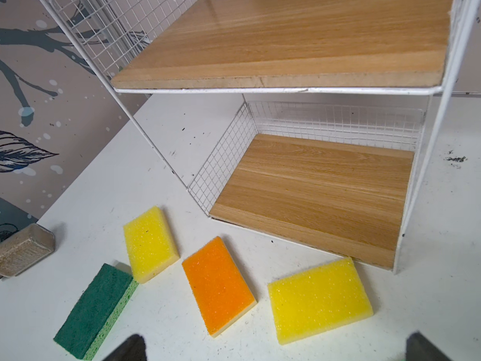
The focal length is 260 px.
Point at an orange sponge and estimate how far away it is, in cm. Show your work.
Pixel: (221, 292)
Endpoints: (196, 252), (235, 321)
Size in the image = sqrt((235 - 196)**2 + (321 - 252)**2) = 79 px
Physical size ~ 11.5 cm
Distance from the camera = focal length * physical size / size in the image = 260 * 11.5 / 79 = 37.8 cm
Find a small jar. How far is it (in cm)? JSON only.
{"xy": [27, 246], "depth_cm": 47.5}
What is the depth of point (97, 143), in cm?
73.1
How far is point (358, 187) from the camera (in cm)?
39.9
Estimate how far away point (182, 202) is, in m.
0.498
